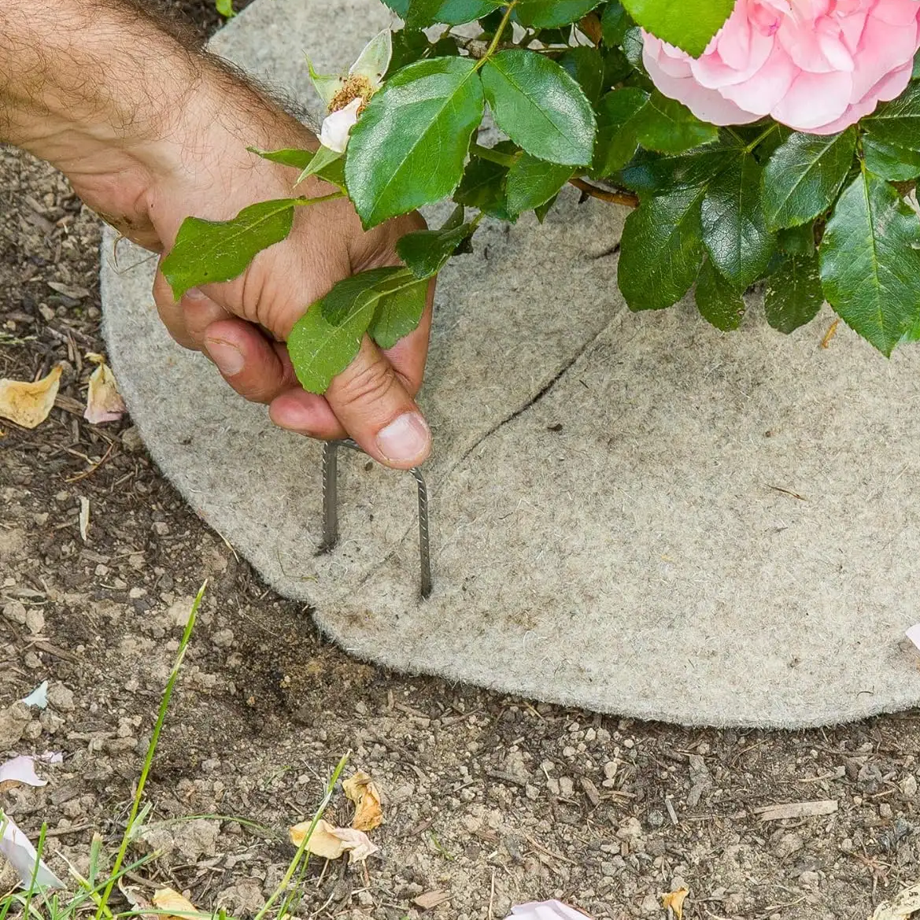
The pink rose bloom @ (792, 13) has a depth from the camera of 441 millimeters.
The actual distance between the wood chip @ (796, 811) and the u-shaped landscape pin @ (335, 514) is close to 175 millimeters.
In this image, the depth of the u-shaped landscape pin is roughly 658 millimeters.
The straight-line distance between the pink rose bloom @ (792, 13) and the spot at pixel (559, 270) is 284 millimeters.
